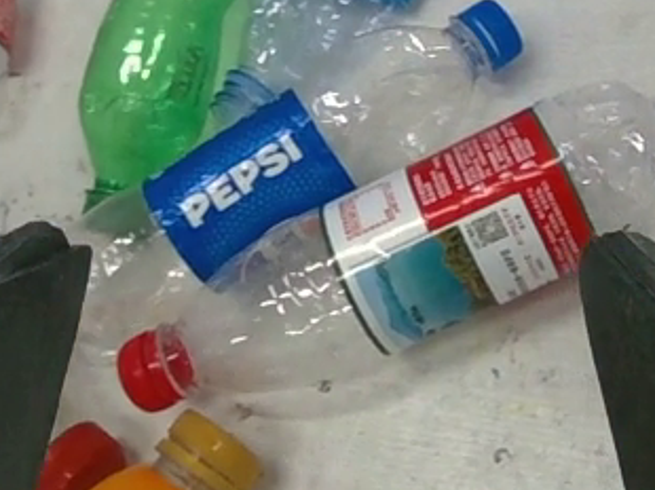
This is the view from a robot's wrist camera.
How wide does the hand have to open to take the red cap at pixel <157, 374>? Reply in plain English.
2.8 cm wide.
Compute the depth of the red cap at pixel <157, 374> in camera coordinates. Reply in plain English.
36.6 cm from the camera.
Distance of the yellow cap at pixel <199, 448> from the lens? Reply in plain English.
The camera is 34.5 cm from the yellow cap at pixel <199, 448>.
